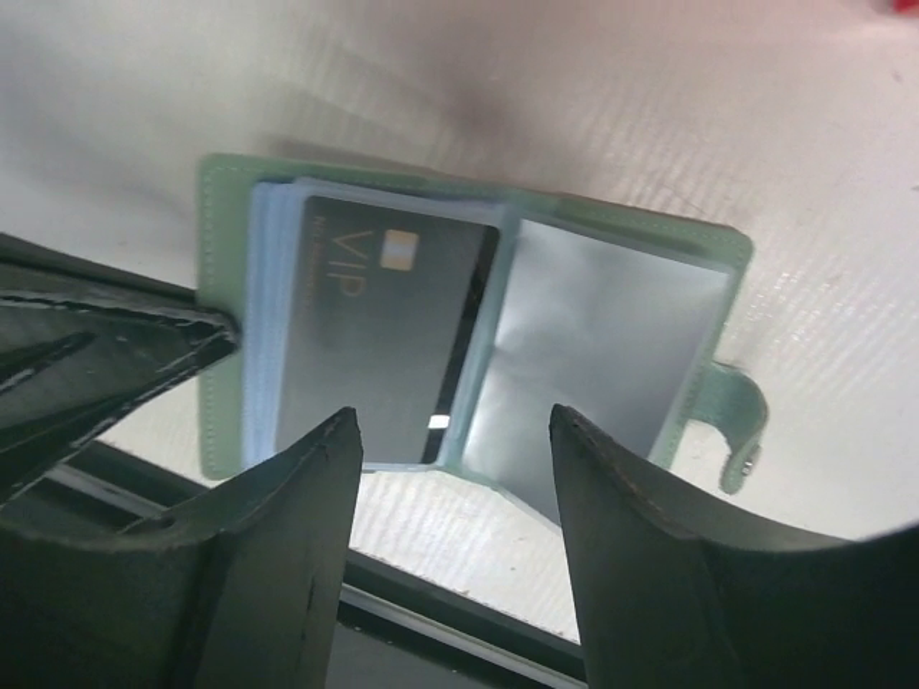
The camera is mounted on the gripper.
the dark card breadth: 0.053 meters
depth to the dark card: 0.155 meters
